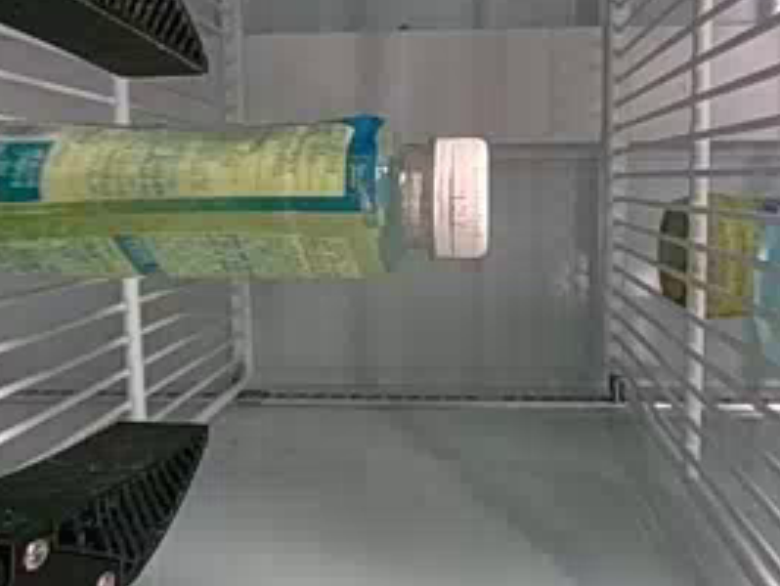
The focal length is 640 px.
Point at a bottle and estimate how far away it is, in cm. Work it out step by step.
Pixel: (271, 200)
Endpoints: (210, 132), (212, 276)
Size in pixels = √((212 − 210)² + (276 − 132)²) = 144 px
Actual size ≈ 4.7 cm
Depth = focal length × actual size ÷ size in pixels = 640 × 4.7 ÷ 144 = 20.9 cm
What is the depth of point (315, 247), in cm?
19.9
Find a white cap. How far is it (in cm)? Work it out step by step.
Pixel: (461, 153)
Endpoints: (461, 139), (461, 256)
Size in pixels = 256 − 139 = 117 px
Actual size ≈ 3.8 cm
Depth = focal length × actual size ÷ size in pixels = 640 × 3.8 ÷ 117 = 20.8 cm
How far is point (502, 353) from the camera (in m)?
0.501
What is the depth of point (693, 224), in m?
0.303
